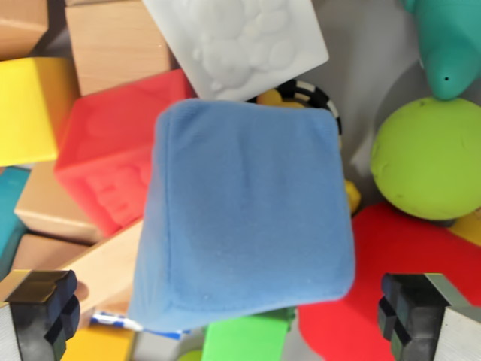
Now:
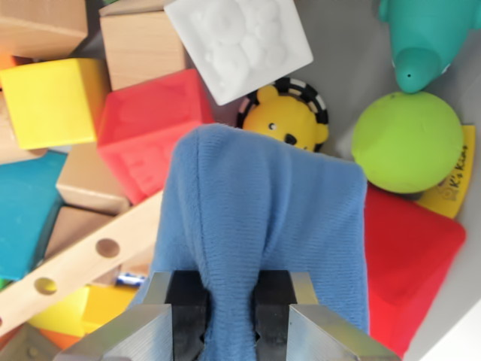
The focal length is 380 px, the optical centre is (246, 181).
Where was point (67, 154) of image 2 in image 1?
[30, 172]
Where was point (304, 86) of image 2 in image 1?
[312, 90]
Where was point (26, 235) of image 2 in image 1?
out of view
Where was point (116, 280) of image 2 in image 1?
[91, 320]
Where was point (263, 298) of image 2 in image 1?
on the gripper
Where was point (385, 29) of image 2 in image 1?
[409, 23]
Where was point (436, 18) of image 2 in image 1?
[479, 8]
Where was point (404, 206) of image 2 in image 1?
[436, 235]
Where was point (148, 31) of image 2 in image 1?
[124, 23]
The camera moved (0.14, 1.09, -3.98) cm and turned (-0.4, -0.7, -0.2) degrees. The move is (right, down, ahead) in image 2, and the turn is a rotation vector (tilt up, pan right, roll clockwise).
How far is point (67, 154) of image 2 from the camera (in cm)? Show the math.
Match in image 1: (30, 172)
Lens distortion: small
Corrected for the turn = (30, 172) rotated by (0.4, 0.7, 0.2) degrees = (36, 169)
Parallax in x = 36 - 67 = -31 px
Pixels from centre = 36 - 246 = -210 px
Depth = (focal length * move right - pixels from centre * move ahead) / parallax = (380 * 0.14 - (-210) * (-3.98)) / (-31) = (53.2 - 835.8) / (-31) = -782.6 / (-31) = 25.2 cm
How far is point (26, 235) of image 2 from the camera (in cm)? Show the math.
Match in image 1: out of view, so can't triangulate
Depth by eye: about 23.4 cm
